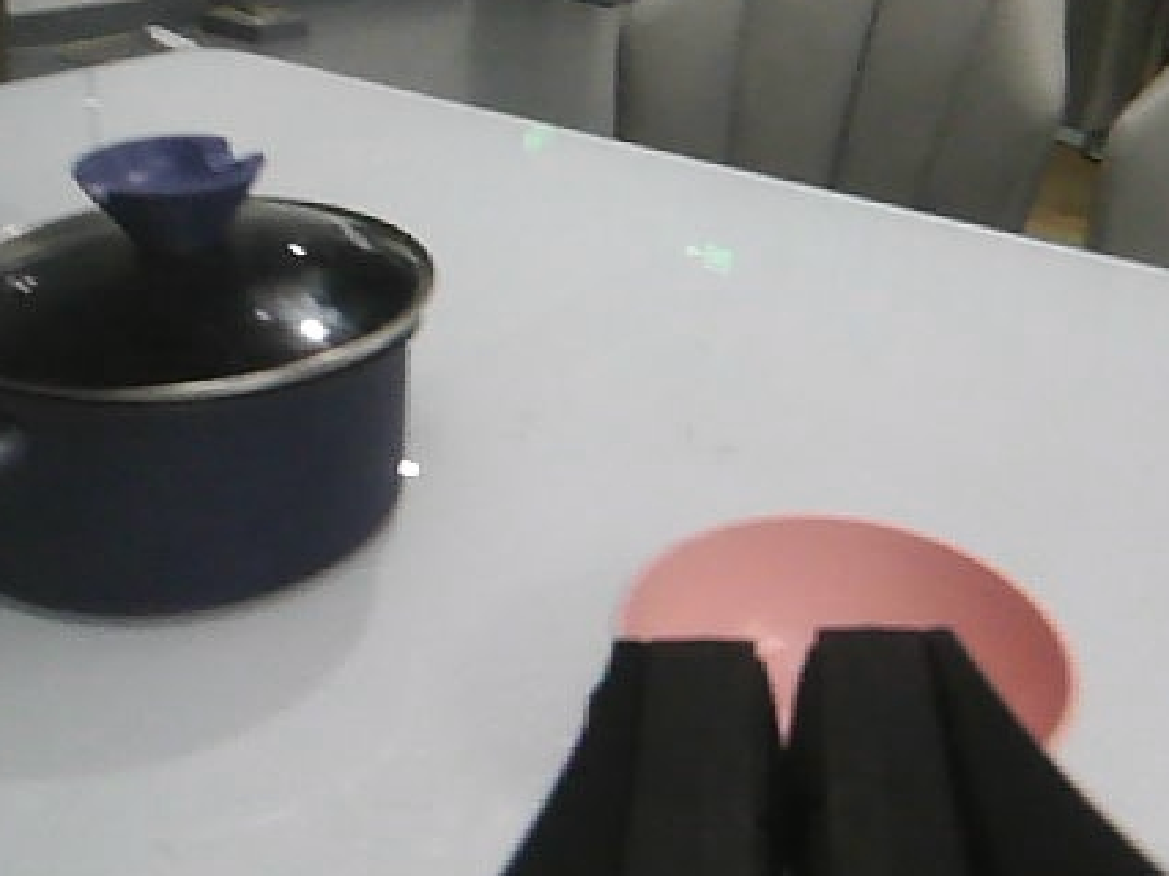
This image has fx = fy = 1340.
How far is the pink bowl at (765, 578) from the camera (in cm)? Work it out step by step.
Real span ≈ 13.4 cm
Edges: (623, 615), (1058, 634)
Apparent span = √((1058 − 623)² + (634 − 615)²) = 435 px
Distance = focal length × real span / apparent span = 1340 × 13.4 / 435 = 41.3 cm
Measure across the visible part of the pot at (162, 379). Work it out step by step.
Real span ≈ 16.7 cm
Edges: (139, 612), (174, 137)
Apparent span = √((174 − 139)² + (612 − 137)²) = 476 px
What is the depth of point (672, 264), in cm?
81.3
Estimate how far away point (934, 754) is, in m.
0.09
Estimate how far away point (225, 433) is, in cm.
42.7
